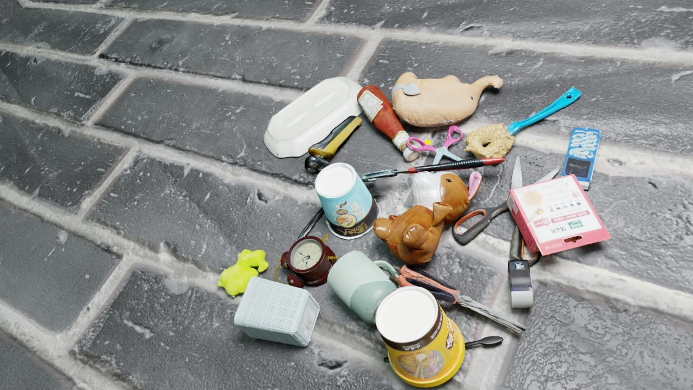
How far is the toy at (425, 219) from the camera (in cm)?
86.4
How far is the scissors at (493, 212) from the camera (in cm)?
86.5
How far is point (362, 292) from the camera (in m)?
0.797
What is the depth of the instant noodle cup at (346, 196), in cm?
92.8
